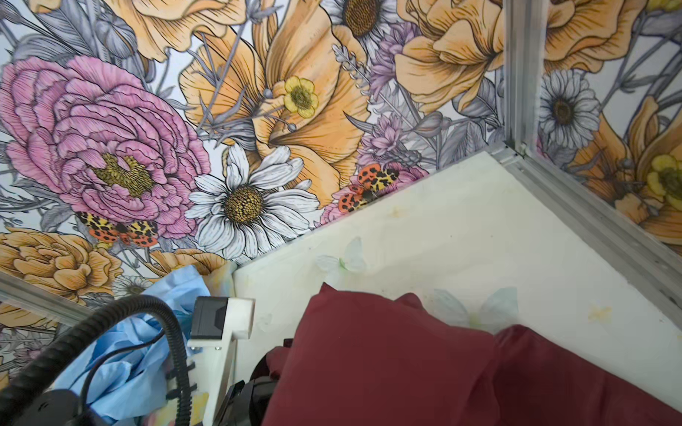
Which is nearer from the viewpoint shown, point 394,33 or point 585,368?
point 585,368

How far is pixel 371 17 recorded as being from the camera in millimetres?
385

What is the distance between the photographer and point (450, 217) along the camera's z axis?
44.4 cm

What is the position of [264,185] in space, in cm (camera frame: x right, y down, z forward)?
(-16.6, -5.2, 53.1)

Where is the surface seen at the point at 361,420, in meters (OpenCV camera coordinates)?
(0.011, 0.103, 0.127)

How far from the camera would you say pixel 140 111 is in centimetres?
41.8

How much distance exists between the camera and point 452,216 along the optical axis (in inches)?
17.52

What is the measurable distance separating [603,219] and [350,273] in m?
0.386

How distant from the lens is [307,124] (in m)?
0.465

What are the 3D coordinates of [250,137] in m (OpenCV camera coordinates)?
(-0.170, -0.130, 0.466)

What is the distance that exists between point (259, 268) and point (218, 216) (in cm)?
14.7

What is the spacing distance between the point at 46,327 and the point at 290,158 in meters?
0.807

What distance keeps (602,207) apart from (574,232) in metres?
0.103

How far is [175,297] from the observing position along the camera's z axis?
506 millimetres

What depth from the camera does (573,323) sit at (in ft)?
0.930

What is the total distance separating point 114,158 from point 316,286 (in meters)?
0.443

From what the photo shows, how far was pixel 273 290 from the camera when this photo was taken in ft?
1.714

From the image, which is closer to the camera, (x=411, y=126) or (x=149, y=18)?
(x=149, y=18)

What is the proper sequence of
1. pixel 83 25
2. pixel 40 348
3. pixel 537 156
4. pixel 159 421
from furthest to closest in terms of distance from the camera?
pixel 40 348 → pixel 537 156 → pixel 159 421 → pixel 83 25

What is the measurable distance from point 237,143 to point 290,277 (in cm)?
27.2

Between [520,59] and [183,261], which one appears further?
[183,261]

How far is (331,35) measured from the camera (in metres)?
0.390

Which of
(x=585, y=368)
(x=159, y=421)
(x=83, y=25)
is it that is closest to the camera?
(x=585, y=368)
